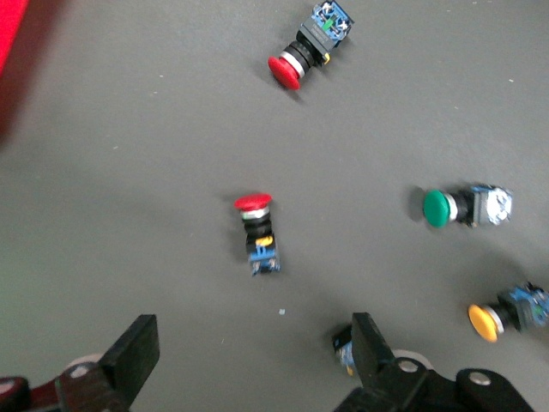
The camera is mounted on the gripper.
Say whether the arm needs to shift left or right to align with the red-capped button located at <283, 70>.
Right.

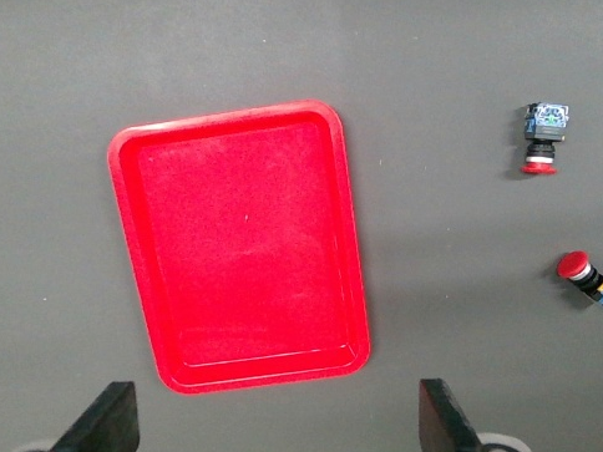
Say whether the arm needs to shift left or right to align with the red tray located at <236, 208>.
Left.

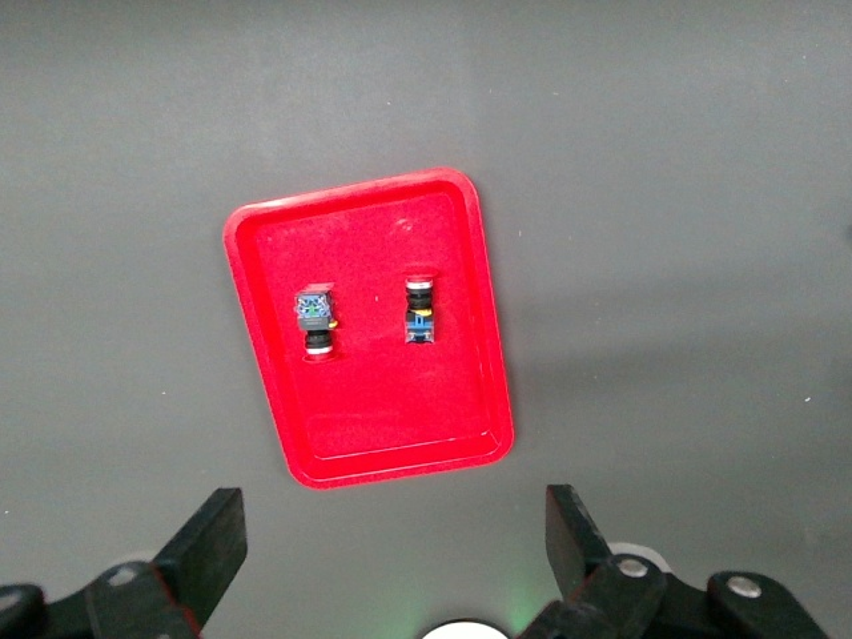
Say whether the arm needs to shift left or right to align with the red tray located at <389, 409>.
Left.

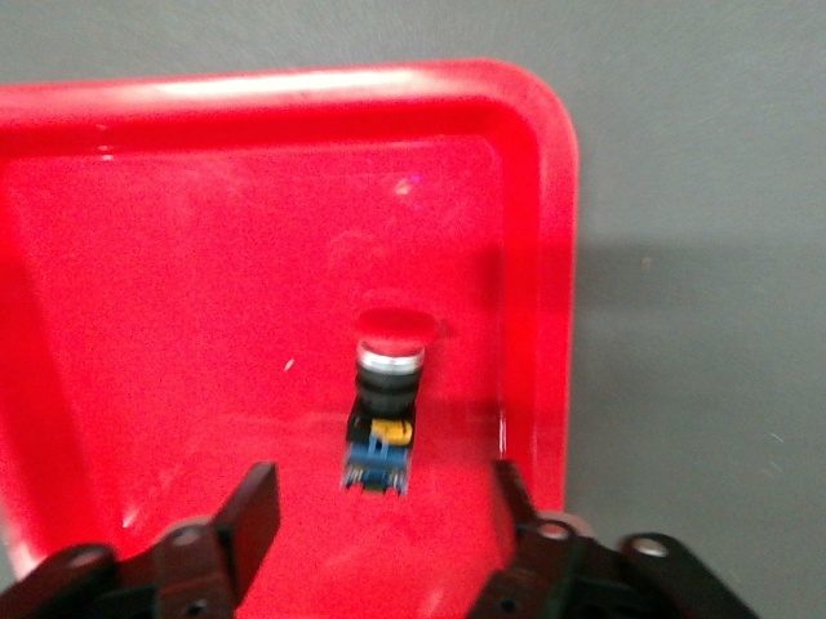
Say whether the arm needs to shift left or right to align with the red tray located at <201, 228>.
Left.

